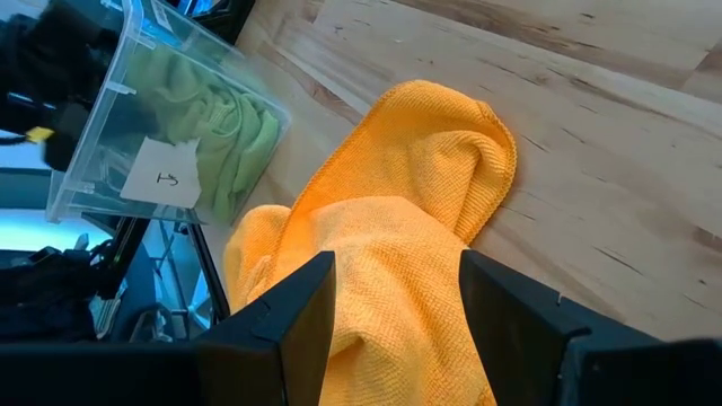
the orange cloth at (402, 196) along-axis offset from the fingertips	126 mm
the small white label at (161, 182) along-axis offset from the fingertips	213 mm
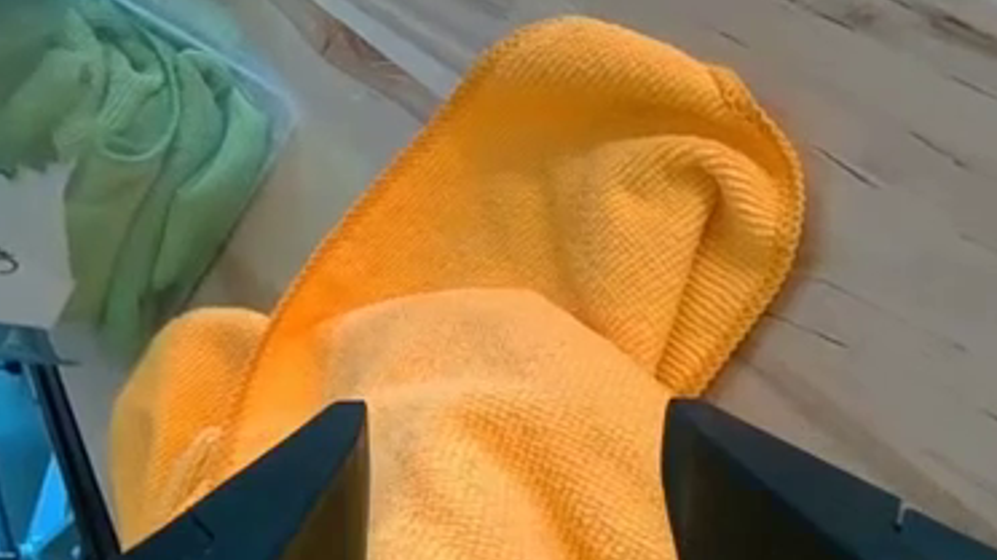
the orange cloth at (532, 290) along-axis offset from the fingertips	127 mm
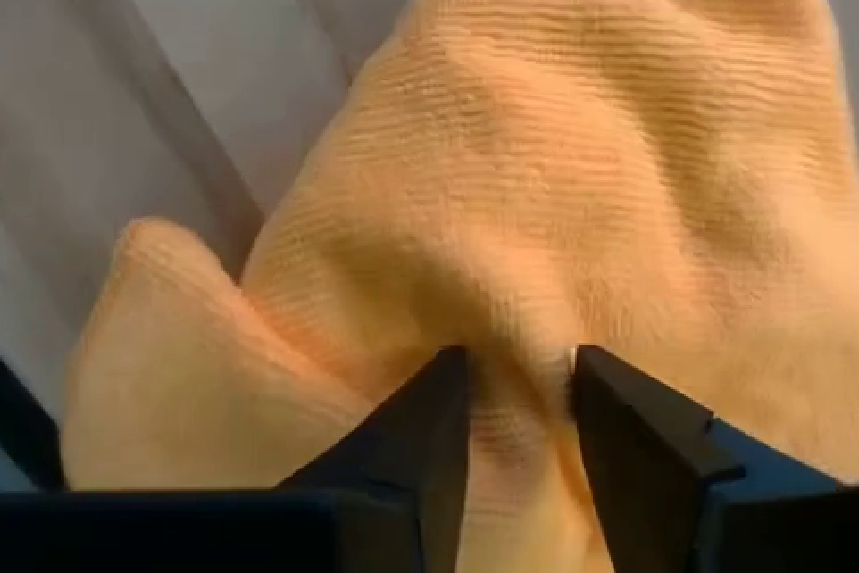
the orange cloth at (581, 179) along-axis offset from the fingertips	12 mm
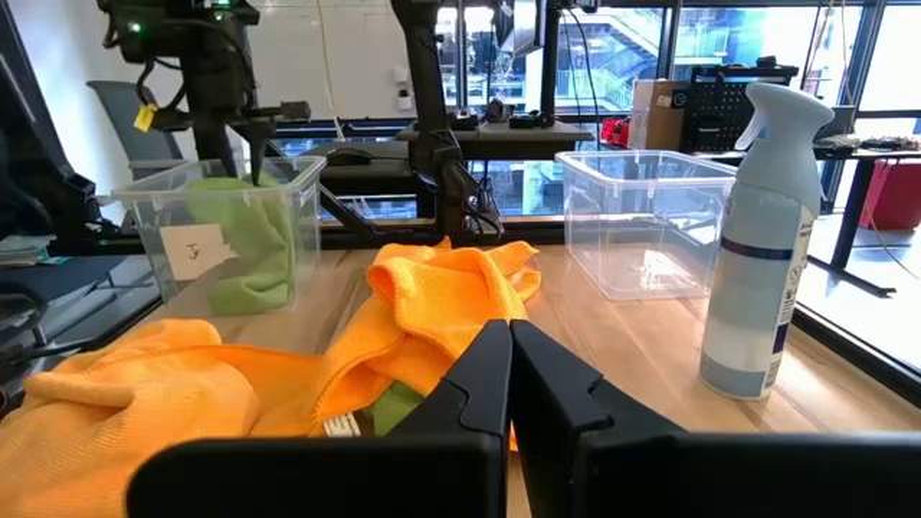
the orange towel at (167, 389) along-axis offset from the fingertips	153 mm
